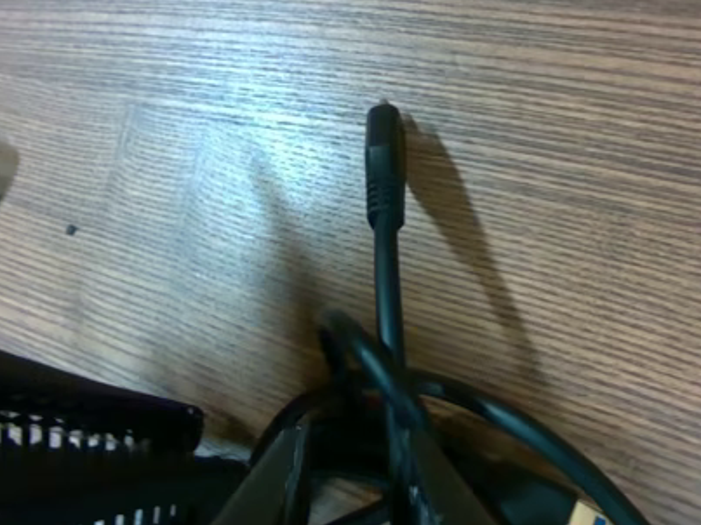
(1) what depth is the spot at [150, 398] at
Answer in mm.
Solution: Looks like 165 mm.
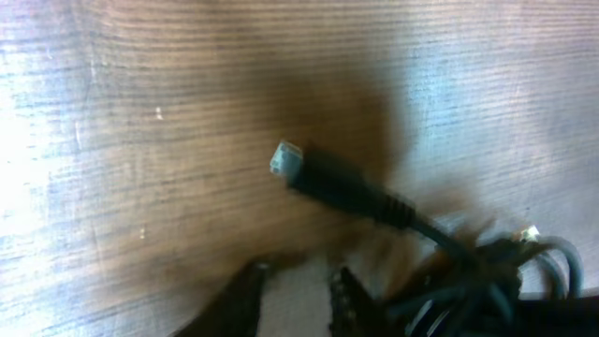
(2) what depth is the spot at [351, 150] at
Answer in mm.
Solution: Looks like 103 mm.
